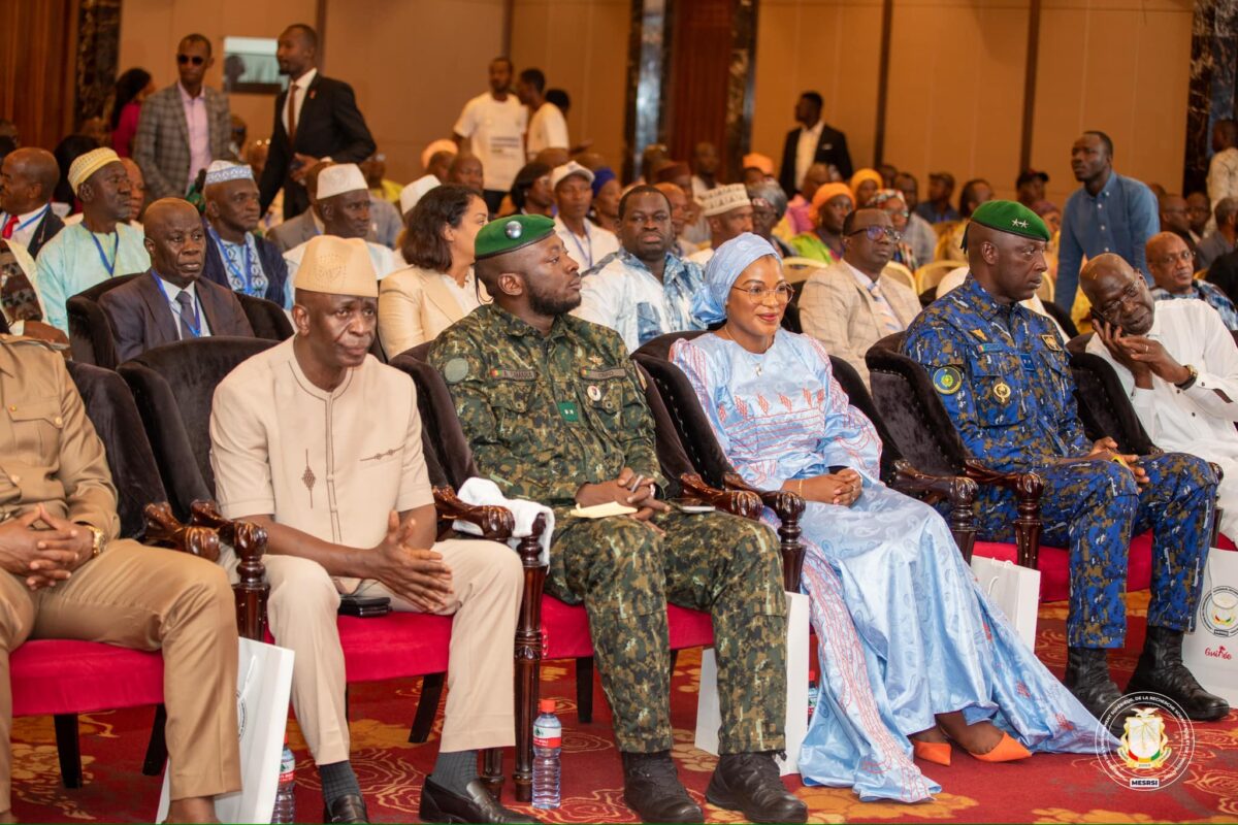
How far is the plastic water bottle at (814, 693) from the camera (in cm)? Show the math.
Opposite edges: (814, 670), (810, 722)
Actual size ≈ 13.7 cm
Size in pixels = √((814 - 810)² + (722 - 670)²) = 52 px
Focal length ≈ 1580 px
Distance from the camera = focal length × actual size / size in pixels = 1580 × 13.7 / 52 = 416.3 cm
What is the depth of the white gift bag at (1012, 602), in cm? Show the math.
Opposite edges: (971, 561), (1035, 643)
Actual size ≈ 29.1 cm
Size in pixels = √((1035 - 971)² + (643 - 561)²) = 104 px
Distance from the camera = focal length × actual size / size in pixels = 1580 × 29.1 / 104 = 442.1 cm
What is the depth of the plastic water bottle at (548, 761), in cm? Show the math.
Opposite edges: (548, 699), (545, 810)
Actual size ≈ 25.9 cm
Size in pixels = √((548 - 545)² + (810 - 699)²) = 111 px
Distance from the camera = focal length × actual size / size in pixels = 1580 × 25.9 / 111 = 368.7 cm
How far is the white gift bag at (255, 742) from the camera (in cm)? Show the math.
Opposite edges: (251, 639), (218, 820)
Actual size ≈ 36.9 cm
Size in pixels = √((251 - 218)² + (820 - 639)²) = 184 px
Distance from the camera = focal length × actual size / size in pixels = 1580 × 36.9 / 184 = 316.9 cm
